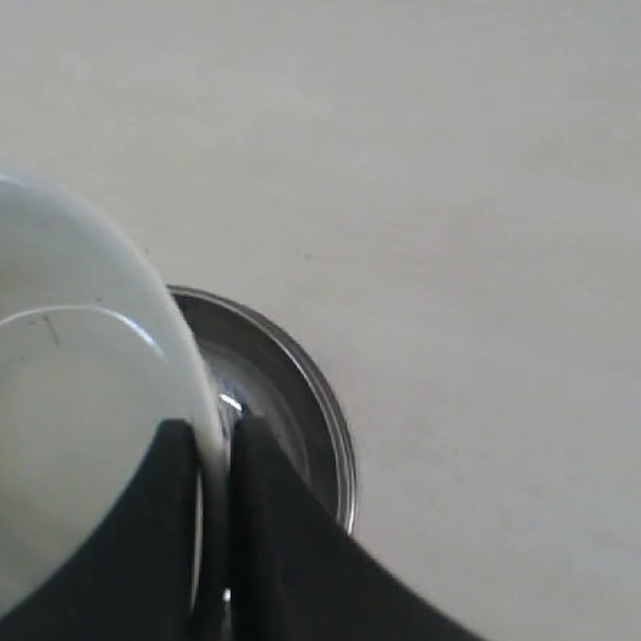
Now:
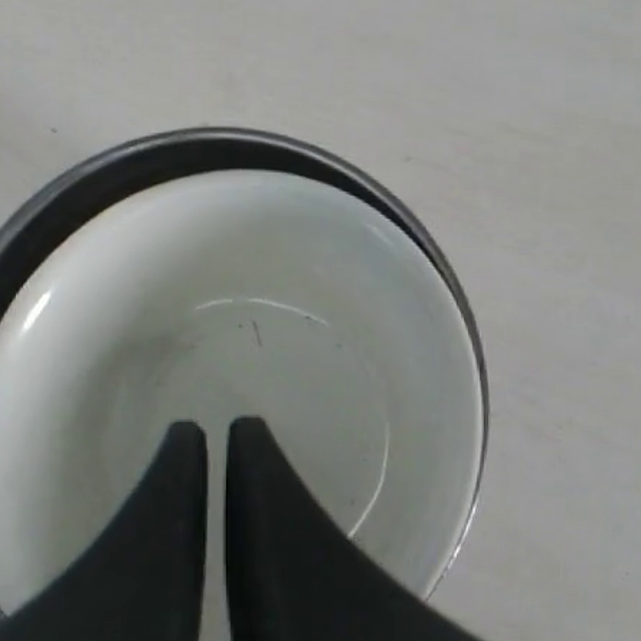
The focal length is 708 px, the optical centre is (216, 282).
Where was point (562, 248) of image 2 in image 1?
[427, 304]
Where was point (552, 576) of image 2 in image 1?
[460, 565]
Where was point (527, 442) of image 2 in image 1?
[426, 464]
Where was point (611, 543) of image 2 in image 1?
[499, 531]
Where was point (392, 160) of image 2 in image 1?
[288, 254]
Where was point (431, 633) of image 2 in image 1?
on the gripper
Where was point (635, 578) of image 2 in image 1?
[521, 555]
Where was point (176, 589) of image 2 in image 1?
on the gripper
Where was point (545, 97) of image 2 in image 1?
[395, 184]
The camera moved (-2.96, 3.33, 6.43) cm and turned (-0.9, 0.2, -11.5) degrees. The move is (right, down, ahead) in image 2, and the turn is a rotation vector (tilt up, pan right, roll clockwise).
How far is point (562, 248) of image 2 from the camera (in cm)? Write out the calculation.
Same point in image 1: (427, 304)
Lens distortion: small
Corrected for the turn = (427, 304) rotated by (0.9, -0.2, 11.5) degrees = (417, 334)
Shift in x = 417 - 562 = -145 px
Pixels from centre = 417 - 216 = 201 px
Depth = (focal length * move right - pixels from centre * move ahead) / shift = (708 * (-2.96) - 201 * 6.43) / (-145) = (-2095.68 - 1292.43) / (-145) = -3388.11 / (-145) = 23.4 cm
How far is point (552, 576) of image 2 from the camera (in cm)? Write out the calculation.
Same point in image 1: (460, 565)
Lens distortion: small
Corrected for the turn = (460, 565) rotated by (0.9, -0.2, 11.5) degrees = (396, 594)
Shift in x = 396 - 552 = -156 px
Pixels from centre = 396 - 216 = 180 px
Depth = (focal length * move right - pixels from centre * move ahead) / shift = (708 * (-2.96) - 180 * 6.43) / (-156) = (-2095.68 - 1157.4) / (-156) = -3253.08 / (-156) = 20.9 cm
